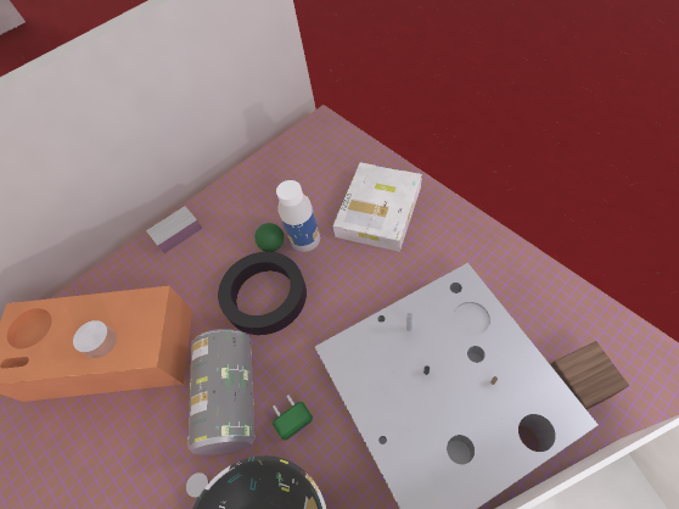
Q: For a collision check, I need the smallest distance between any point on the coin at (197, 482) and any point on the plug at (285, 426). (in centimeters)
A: 8.5
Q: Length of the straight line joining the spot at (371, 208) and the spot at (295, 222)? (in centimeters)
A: 11.3
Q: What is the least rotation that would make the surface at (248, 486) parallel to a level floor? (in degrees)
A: 47
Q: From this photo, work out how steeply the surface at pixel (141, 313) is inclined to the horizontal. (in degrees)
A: 0
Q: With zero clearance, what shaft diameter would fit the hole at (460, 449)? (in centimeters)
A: 2.6
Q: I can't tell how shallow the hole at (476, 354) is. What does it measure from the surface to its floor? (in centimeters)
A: 2.2
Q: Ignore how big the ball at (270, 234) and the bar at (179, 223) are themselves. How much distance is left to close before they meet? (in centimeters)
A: 9.2
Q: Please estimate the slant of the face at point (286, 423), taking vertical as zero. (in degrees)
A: 90
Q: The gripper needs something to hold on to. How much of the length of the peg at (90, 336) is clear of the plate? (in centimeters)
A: 1.9
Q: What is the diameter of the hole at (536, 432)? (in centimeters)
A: 3.5
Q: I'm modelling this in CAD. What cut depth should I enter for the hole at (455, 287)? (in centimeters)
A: 1.6
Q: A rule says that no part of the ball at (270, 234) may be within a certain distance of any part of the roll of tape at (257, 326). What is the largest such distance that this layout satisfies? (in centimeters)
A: 0.5
